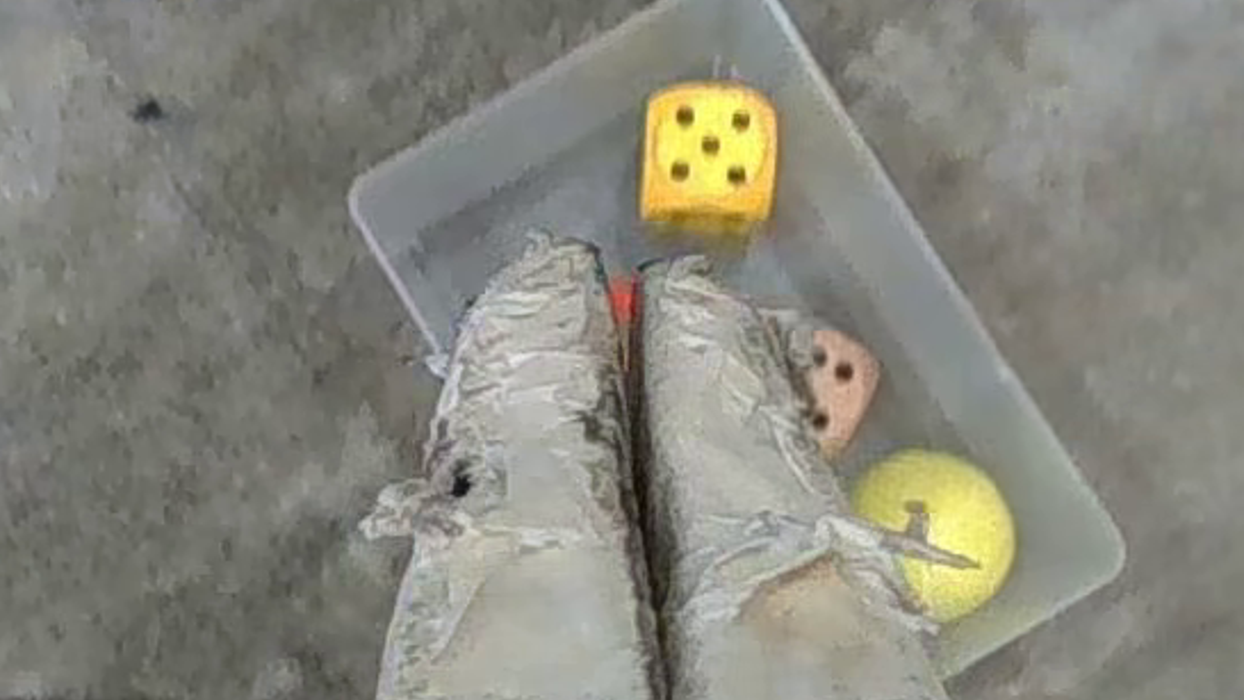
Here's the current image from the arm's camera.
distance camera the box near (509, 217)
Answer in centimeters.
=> 62.9 cm.
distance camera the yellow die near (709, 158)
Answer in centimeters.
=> 57.4 cm.
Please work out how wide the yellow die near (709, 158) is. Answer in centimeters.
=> 5.3 cm.
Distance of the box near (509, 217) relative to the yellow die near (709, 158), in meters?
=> 0.097 m.
